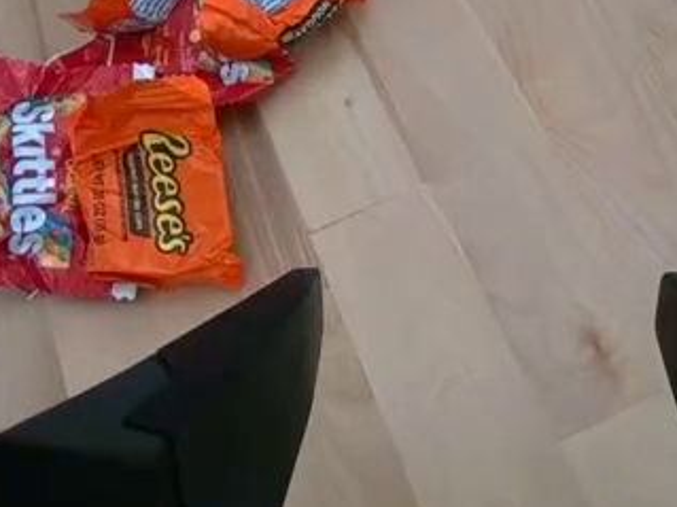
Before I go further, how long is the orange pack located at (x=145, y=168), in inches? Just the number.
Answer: 2.7
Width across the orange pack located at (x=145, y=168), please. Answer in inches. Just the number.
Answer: 1.9
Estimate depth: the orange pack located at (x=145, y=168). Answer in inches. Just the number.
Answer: 9.1
